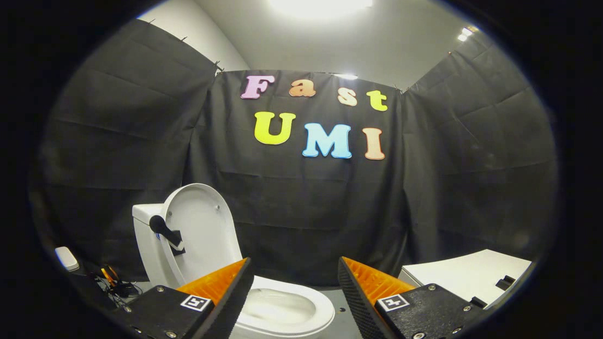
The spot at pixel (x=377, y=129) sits 136 cm from the camera.
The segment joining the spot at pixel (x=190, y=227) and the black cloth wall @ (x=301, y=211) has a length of 80 cm.
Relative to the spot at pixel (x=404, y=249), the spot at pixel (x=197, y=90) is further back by 44 cm.
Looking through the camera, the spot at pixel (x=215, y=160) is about 124 cm away.
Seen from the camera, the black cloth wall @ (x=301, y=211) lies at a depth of 116 cm.
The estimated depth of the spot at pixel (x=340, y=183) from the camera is 122 cm.
